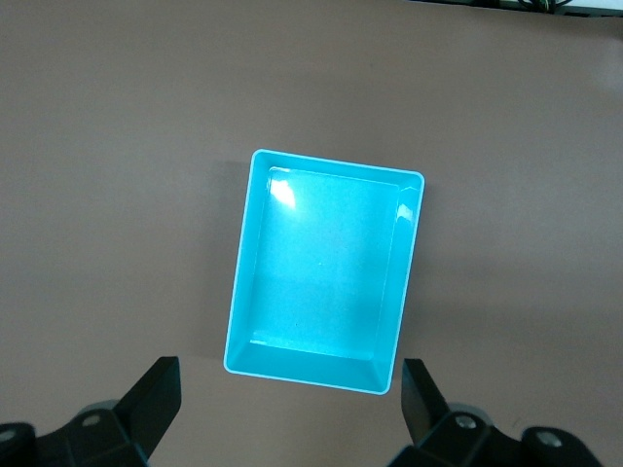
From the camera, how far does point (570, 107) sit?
0.614m

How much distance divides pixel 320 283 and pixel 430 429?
522 mm

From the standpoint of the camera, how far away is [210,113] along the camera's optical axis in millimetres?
615

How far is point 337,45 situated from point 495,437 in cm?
62.5

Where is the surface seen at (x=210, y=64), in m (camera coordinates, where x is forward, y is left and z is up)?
(0.610, 0.169, 0.282)

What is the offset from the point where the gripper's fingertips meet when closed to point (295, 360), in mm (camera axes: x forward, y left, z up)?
(442, 20, -135)

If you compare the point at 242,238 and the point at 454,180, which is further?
the point at 454,180

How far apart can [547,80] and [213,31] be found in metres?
0.550

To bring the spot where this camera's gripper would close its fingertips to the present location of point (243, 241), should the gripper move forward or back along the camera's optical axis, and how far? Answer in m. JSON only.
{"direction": "forward", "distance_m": 0.373}

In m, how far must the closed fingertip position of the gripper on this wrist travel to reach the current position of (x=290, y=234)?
0.469

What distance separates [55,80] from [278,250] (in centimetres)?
45.8

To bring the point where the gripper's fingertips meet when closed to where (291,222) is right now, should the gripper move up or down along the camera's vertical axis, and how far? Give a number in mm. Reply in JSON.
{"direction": "up", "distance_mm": 88}

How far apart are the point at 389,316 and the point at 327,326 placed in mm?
112

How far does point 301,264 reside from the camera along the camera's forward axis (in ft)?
2.071

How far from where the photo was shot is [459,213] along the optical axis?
2.052ft

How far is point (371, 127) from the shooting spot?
61.7 centimetres

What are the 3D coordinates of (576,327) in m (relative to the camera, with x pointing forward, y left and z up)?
(0.638, -0.447, -0.153)

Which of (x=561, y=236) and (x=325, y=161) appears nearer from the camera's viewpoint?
(x=325, y=161)

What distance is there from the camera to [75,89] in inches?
24.09

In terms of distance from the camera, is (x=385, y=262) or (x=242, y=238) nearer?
(x=242, y=238)

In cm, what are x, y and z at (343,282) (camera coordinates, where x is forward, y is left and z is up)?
(63.4, -4.8, -7.5)

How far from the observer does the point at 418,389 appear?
12.5 centimetres

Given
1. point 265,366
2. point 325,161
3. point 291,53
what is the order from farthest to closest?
1. point 291,53
2. point 265,366
3. point 325,161

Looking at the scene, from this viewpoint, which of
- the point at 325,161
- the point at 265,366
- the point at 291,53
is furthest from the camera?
the point at 291,53

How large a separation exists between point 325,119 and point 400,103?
125mm

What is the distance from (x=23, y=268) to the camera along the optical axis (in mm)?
630

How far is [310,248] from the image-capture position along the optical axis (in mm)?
630
